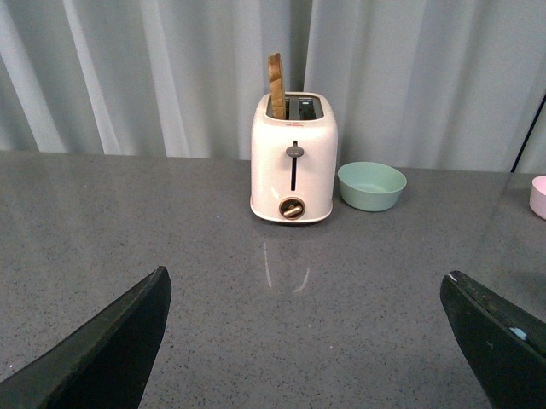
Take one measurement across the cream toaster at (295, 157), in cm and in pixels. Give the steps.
Actual size ≈ 12.5 cm
Edges: (251, 156), (335, 158)
Apparent size = sqrt((335 - 251)^2 + (158 - 156)^2) = 84 px
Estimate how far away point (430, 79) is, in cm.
66.6
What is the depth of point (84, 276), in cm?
45.1
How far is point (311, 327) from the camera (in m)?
0.384
